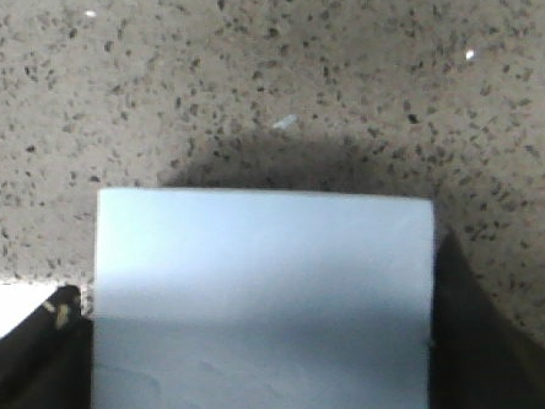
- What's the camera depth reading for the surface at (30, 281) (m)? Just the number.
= 0.163
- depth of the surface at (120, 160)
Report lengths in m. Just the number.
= 0.162
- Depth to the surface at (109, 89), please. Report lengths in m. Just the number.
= 0.162
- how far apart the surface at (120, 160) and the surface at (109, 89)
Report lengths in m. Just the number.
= 0.020
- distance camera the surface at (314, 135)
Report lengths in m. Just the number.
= 0.164
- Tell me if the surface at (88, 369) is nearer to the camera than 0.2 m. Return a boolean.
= true
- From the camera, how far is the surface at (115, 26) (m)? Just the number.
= 0.162
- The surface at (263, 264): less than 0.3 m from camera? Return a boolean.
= true
